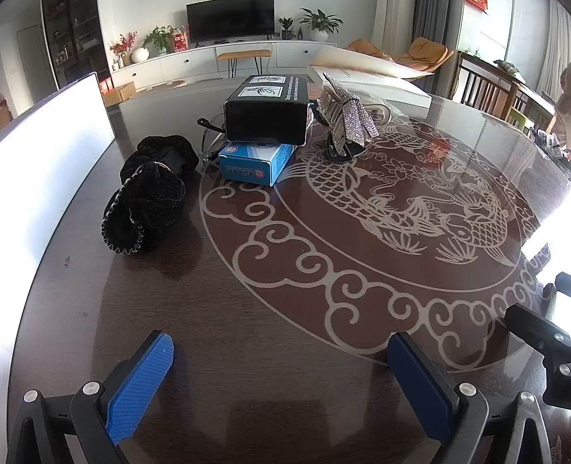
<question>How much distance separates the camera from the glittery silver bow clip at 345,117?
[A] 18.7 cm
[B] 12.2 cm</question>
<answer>A</answer>
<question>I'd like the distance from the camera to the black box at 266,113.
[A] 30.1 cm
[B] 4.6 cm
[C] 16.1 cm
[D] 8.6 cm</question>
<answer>C</answer>
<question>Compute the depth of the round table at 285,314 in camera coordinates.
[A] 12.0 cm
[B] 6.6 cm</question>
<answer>A</answer>
